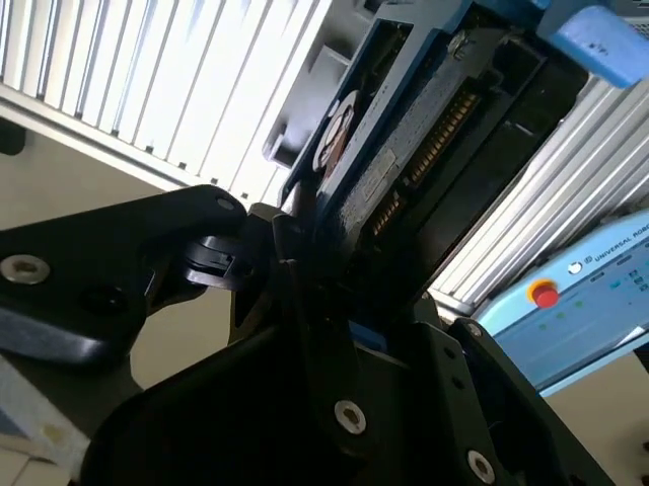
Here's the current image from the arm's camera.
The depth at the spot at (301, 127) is 44cm.
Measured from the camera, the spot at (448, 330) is 12cm away.
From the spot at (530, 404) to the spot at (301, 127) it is 39cm.
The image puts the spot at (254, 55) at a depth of 41cm.
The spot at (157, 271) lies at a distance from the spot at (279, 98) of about 38cm.
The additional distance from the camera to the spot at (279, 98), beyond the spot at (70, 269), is 36cm.
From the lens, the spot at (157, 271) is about 9cm away.
